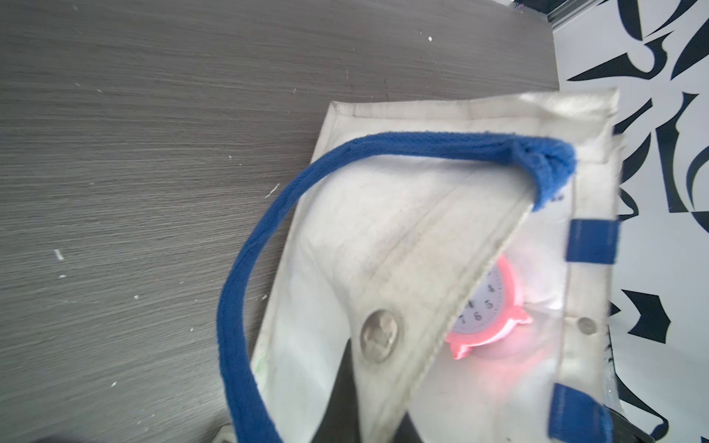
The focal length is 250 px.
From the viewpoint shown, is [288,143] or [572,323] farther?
[288,143]

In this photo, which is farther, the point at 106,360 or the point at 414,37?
the point at 414,37

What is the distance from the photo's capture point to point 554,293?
0.743 feet

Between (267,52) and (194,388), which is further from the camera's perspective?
(267,52)

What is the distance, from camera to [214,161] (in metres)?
0.28

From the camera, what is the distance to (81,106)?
0.23 metres

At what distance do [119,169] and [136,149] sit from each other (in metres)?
0.02

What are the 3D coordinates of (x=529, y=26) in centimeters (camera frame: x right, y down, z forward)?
(39.1, -40.8, 57.4)

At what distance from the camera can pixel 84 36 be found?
0.23m

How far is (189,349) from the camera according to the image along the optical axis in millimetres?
255

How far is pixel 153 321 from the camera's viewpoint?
0.24 meters

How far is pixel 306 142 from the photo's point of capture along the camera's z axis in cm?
32.1

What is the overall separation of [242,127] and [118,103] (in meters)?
0.11

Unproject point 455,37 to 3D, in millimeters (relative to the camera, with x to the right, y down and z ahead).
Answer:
(177, -306, 461)

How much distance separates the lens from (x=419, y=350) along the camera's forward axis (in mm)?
68

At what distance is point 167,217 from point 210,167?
0.213ft

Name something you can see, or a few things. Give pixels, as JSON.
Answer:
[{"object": "blue strap handle", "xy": [246, 268]}]

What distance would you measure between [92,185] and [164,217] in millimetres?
62
